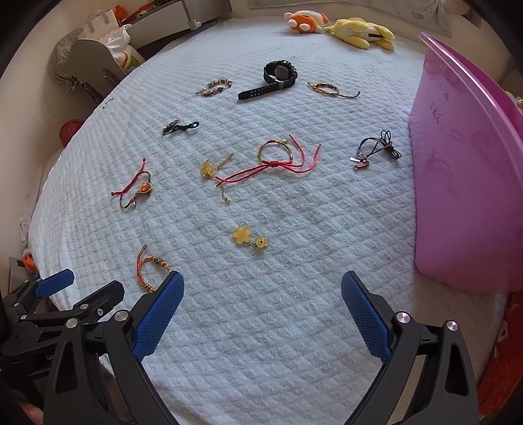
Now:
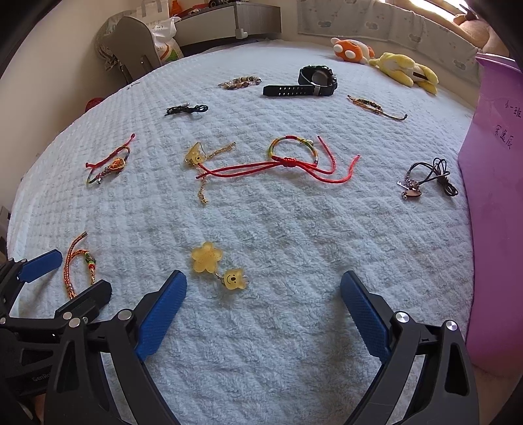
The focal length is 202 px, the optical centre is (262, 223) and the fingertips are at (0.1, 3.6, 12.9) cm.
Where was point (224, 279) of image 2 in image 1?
[256, 243]
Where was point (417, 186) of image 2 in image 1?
[366, 158]
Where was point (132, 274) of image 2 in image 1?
[196, 258]
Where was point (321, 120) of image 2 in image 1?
[289, 118]
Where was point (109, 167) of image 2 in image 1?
[139, 191]
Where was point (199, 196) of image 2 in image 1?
[223, 198]
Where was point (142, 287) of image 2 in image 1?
[207, 263]
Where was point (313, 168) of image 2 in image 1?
[290, 165]
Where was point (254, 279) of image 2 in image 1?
[271, 239]
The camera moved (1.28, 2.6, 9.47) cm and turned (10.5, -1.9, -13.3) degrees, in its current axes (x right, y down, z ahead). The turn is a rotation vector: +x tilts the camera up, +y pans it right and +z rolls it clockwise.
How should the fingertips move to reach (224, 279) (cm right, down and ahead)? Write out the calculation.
In image 1: (256, 243)
Lens distortion: small
Without the rotation = (256, 243) rotated by (-10.5, 1.9, 13.3) degrees = (254, 280)
Shift in x = 254 - 224 = 30 px
Pixels from centre = 254 - 262 = -8 px
Depth = (focal length * move right - pixels from centre * move ahead) / shift = (202 * 1.28 - (-8) * 9.47) / 30 = (258.56 - (-75.76)) / 30 = 334.32 / 30 = 11.1 cm
Right of the camera: about -2.2 cm
Down from the camera: about 3.3 cm
Offset = (right, down, depth) - fingertips = (-2.2, 3.3, 11.1) - (0.1, 3.6, 12.9) = (-2.3, -0.3, -1.8) cm
Would the fingertips close on that exact spot? maybe
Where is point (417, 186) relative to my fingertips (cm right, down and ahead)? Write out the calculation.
In image 1: (366, 158)
Lens distortion: too large to triangulate
Depth by eye: about 14.7 cm
Right of the camera: about 14.7 cm
Down from the camera: about -3.5 cm
Offset = (right, down, depth) - fingertips = (14.7, -3.5, 14.7) - (0.1, 3.6, 12.9) = (14.6, -7.1, 1.8) cm
Would the fingertips close on that exact spot? no
